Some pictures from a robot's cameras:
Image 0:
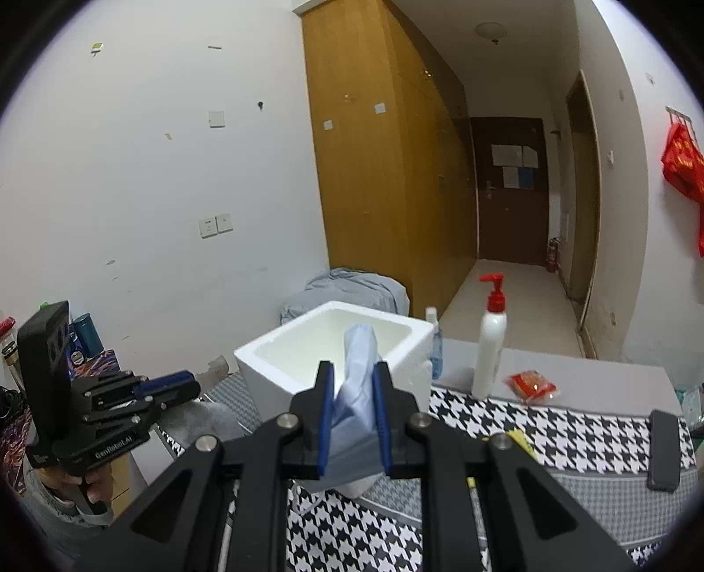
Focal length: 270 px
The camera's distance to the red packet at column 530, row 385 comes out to 1 foot.
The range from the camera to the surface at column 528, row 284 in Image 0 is 8 feet.
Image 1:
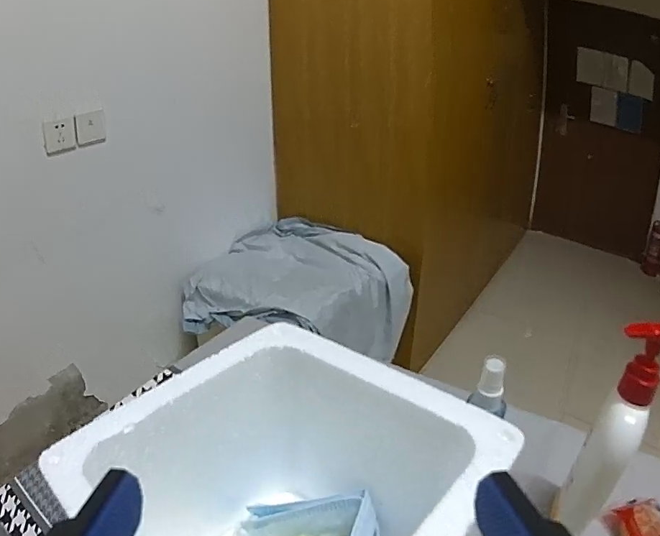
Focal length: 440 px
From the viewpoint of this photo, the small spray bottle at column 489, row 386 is 1 foot away.
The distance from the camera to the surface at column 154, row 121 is 4 feet.
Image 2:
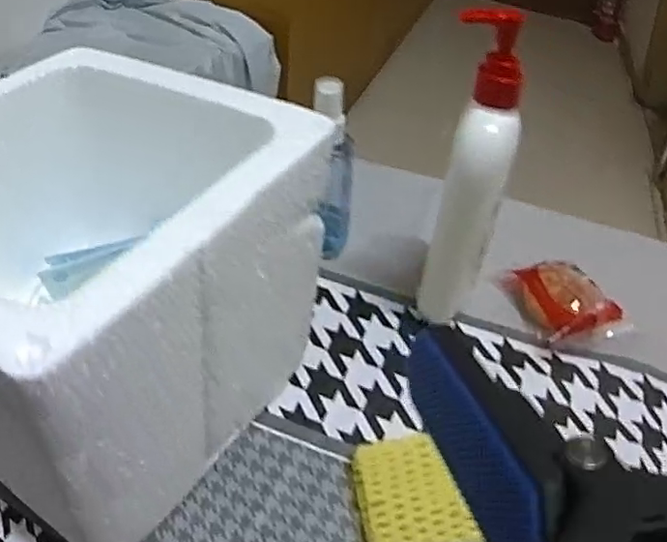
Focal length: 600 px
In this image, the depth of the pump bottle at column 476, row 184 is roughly 1 foot.
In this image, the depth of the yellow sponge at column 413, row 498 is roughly 1 foot.
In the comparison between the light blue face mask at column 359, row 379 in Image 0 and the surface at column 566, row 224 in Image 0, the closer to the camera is the light blue face mask at column 359, row 379 in Image 0.
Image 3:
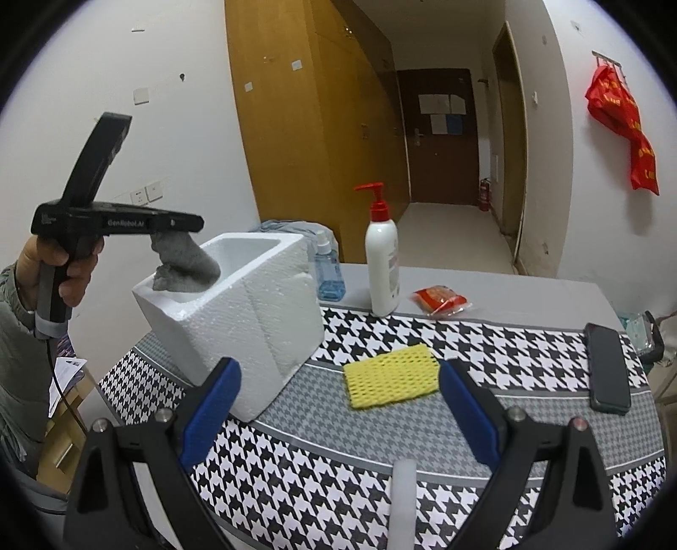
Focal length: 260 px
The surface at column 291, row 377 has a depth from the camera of 1 foot.
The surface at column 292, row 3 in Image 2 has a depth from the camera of 4 feet.
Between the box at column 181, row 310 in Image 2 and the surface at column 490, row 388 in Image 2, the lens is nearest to the surface at column 490, row 388 in Image 2.
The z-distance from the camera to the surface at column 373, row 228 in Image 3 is 1 foot.
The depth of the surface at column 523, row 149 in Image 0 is 9 feet.
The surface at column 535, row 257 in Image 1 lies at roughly 10 feet from the camera.
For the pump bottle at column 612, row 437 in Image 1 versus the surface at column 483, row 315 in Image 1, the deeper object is the surface at column 483, row 315 in Image 1.
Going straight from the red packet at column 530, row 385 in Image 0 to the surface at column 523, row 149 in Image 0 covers 12 feet.
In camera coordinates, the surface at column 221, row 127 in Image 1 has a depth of 4 feet.
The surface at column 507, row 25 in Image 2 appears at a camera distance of 1 foot.
